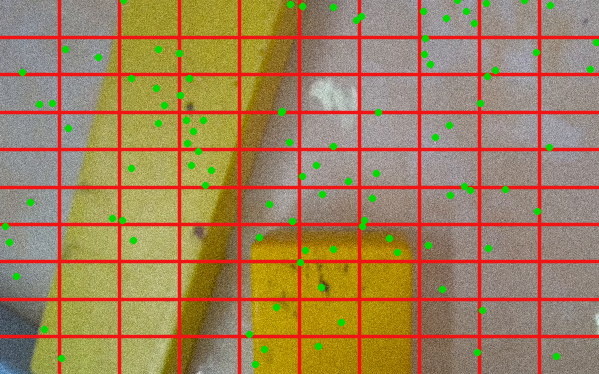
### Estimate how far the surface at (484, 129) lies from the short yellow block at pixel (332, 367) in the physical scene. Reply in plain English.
distance from the short yellow block at pixel (332, 367) to the surface at (484, 129) is roughly 5.4 cm

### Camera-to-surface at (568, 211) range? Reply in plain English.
The distance between the lens and the surface at (568, 211) is 8.7 cm.

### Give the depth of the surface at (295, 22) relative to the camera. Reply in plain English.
The distance from the camera to the surface at (295, 22) comes out to 9.1 cm.

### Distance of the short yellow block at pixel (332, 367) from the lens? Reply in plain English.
The short yellow block at pixel (332, 367) appears at a camera distance of 7.9 cm.

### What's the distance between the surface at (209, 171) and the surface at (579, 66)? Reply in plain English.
The straight-line distance between the surface at (209, 171) and the surface at (579, 66) is 7.5 cm.

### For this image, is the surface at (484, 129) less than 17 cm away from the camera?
Yes.

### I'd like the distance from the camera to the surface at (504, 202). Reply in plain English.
The range from the camera to the surface at (504, 202) is 8.9 cm.

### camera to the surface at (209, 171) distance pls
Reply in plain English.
The scene depth at the surface at (209, 171) is 8.7 cm.

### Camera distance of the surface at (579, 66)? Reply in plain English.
The depth of the surface at (579, 66) is 8.5 cm.

